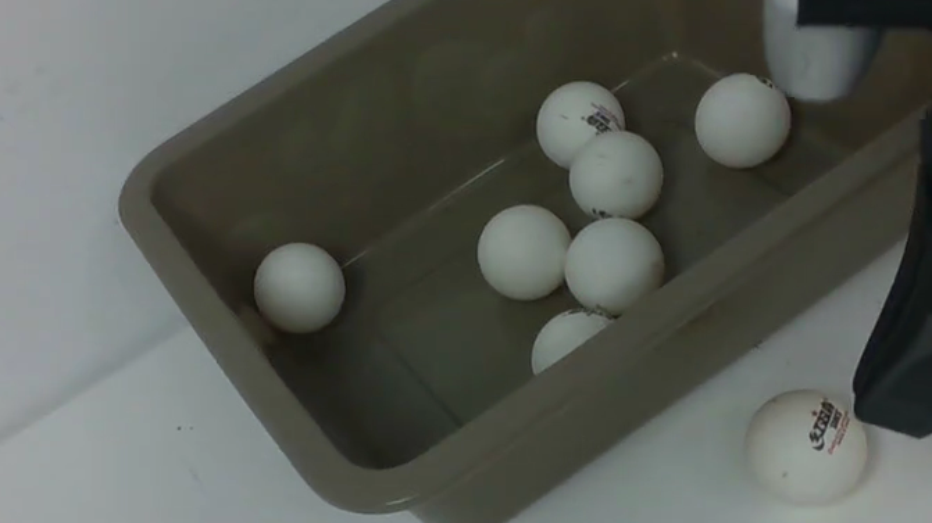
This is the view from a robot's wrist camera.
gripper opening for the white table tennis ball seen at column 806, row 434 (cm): 3.9
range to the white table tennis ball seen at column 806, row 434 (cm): 41.7
